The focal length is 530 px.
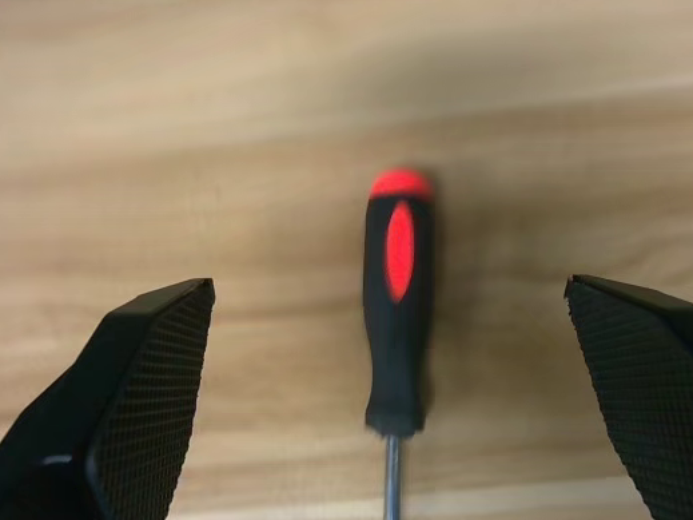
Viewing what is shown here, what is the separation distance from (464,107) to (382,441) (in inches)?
5.11

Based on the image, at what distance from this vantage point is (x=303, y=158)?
0.687 feet

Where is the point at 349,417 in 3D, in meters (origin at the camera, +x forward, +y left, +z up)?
(0.181, -0.001, -0.054)

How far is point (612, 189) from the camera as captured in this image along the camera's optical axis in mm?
190

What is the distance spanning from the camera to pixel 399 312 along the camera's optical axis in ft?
0.56

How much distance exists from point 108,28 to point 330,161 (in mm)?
130

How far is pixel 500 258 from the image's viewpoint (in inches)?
7.38

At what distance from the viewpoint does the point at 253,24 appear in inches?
9.14

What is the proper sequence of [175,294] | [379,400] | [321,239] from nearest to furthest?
[175,294] → [379,400] → [321,239]

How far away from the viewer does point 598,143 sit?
19.6 centimetres

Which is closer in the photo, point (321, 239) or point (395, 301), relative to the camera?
point (395, 301)

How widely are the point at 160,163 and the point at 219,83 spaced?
0.04 m

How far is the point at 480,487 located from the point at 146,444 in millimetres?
129

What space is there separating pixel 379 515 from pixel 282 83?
169mm

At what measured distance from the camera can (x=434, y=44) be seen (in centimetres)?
21.8

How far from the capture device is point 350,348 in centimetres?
18.7

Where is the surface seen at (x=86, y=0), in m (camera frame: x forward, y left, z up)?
(0.249, 0.126, 0.126)

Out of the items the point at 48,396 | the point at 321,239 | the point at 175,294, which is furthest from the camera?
the point at 321,239

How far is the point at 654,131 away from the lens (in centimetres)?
19.5

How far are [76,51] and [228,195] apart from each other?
0.364 ft

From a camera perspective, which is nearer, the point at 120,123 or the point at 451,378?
the point at 451,378

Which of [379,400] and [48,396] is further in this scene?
[379,400]

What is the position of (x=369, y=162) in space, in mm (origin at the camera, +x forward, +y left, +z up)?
(205, -9, 38)
